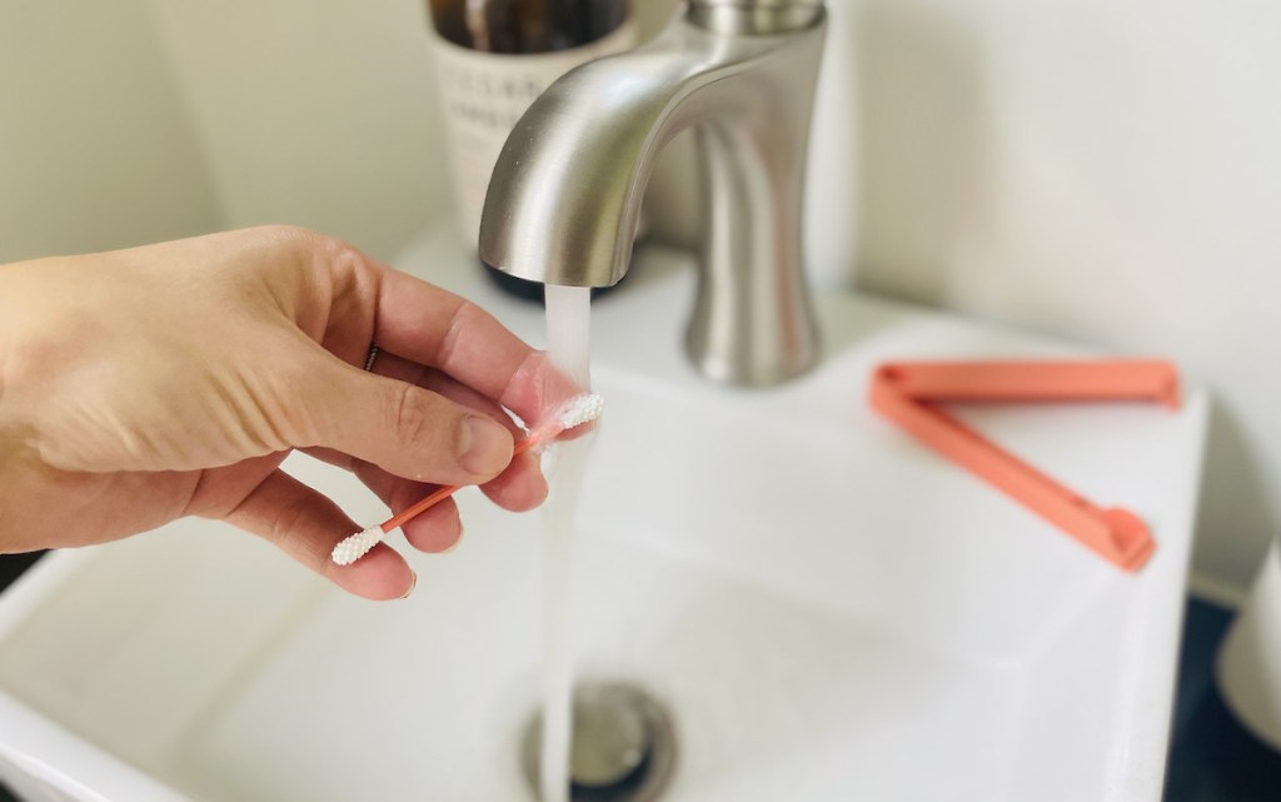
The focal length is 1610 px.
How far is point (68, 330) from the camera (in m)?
0.31
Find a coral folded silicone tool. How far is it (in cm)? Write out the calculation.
Pixel: (1005, 468)
Opposite edges: (878, 368), (1154, 542)
Apparent size = sqrt((1154 - 878)^2 + (542 - 368)^2) = 326 px
True size ≈ 8.2 cm
Depth = focal length * true size / apparent size = 1610 * 8.2 / 326 = 40.5 cm
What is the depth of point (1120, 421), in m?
0.41
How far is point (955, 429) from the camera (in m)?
0.40
